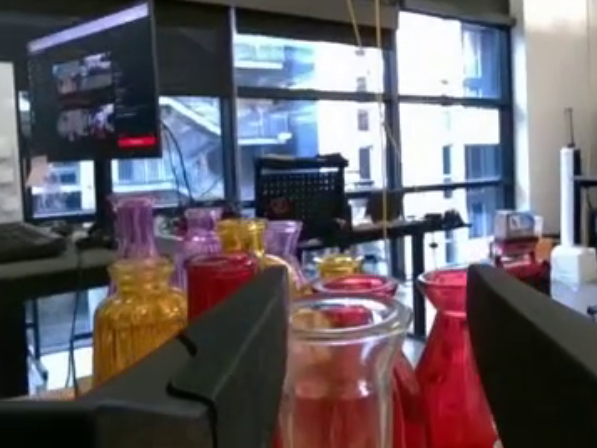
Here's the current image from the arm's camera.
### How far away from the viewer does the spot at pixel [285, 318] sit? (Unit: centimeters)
I'd estimate 9.5 centimeters.

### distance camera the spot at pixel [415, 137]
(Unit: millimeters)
Roughly 4491 millimeters.

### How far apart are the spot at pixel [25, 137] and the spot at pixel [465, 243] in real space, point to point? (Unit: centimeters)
Around 326.5 centimeters.

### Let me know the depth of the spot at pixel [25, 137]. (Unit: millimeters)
Maybe 3127 millimeters.

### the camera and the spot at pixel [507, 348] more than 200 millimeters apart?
no

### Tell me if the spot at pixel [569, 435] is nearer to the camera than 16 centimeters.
yes

